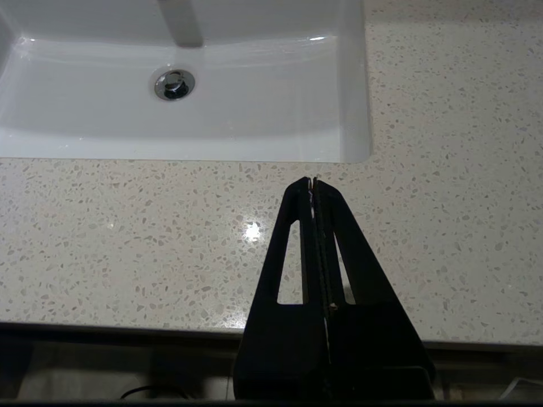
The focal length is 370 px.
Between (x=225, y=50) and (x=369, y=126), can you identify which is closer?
(x=369, y=126)

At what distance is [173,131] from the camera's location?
460mm

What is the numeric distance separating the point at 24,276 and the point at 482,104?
341 millimetres

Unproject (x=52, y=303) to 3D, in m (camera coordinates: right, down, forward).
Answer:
(-0.133, 0.061, 0.225)

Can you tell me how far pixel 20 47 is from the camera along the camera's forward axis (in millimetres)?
529

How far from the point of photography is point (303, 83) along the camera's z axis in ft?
1.519

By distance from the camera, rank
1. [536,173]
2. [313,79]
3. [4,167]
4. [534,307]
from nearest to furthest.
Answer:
[534,307]
[536,173]
[4,167]
[313,79]

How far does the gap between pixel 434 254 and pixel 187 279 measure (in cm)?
15.0

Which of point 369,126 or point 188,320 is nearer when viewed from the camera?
point 188,320

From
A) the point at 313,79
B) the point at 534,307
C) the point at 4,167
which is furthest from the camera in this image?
the point at 313,79

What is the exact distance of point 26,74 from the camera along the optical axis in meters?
0.524

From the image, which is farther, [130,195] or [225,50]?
[225,50]

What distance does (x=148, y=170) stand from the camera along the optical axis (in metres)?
0.267

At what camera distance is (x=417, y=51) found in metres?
0.301

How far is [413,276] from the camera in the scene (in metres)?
0.209

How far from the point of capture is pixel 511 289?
200 mm

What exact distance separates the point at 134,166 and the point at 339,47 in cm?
32.1

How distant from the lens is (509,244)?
0.699 ft

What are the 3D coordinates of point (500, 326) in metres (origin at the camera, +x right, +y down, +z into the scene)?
(0.124, 0.067, 0.191)

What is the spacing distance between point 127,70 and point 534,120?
1.605ft

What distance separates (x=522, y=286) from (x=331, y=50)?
14.93 inches

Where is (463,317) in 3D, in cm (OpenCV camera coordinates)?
(10.6, 6.3, 19.5)

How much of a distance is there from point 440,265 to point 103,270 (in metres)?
0.206
